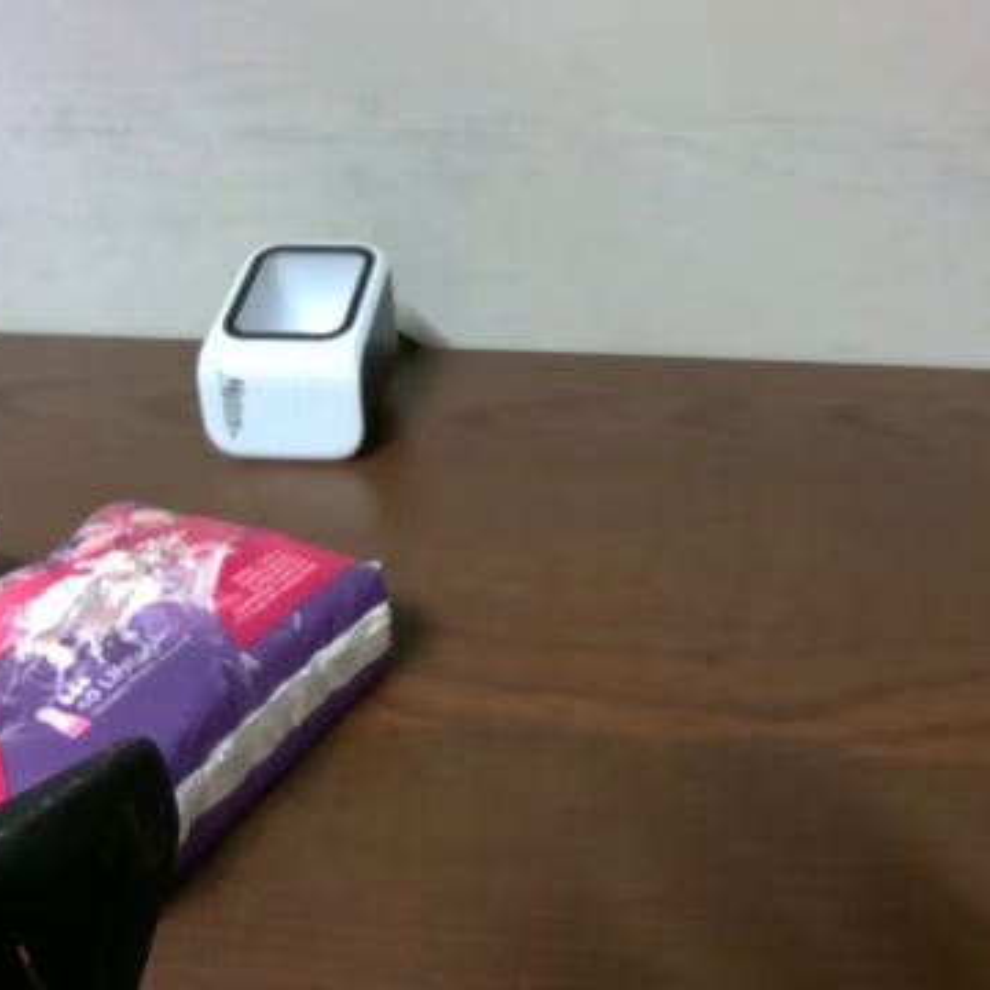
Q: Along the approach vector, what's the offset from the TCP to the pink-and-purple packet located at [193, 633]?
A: About 158 millimeters.
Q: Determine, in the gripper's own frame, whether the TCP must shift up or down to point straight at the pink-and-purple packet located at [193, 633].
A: Down.
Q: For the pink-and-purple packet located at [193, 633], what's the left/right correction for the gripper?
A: Left 129 millimeters.
